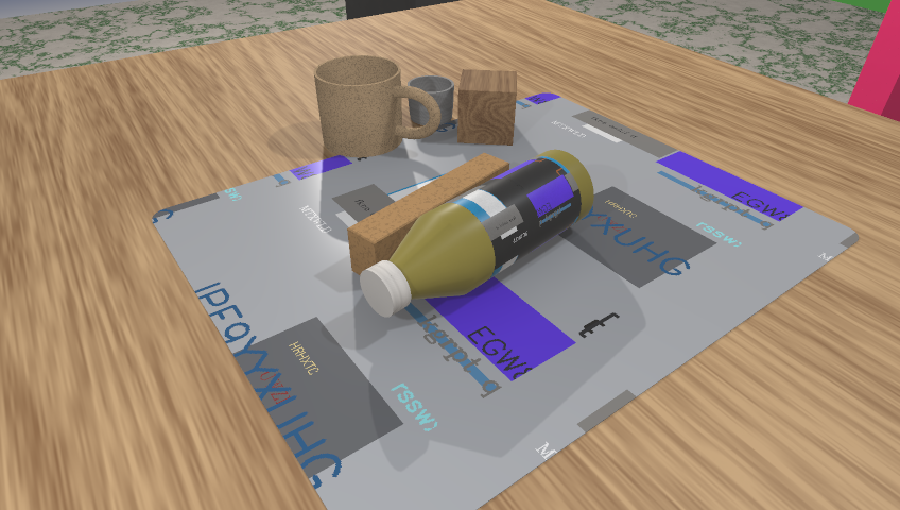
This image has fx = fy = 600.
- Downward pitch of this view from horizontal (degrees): 37°
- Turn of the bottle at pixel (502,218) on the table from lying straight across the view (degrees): 44°
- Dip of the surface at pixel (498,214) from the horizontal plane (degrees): 34°
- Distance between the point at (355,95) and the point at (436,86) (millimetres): 128mm
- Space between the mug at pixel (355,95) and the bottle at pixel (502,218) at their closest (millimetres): 104mm
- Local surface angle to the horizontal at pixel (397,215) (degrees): 0°
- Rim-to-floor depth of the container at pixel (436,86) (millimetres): 26mm
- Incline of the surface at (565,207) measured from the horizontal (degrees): 73°
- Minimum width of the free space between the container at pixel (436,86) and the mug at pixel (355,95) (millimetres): 20mm
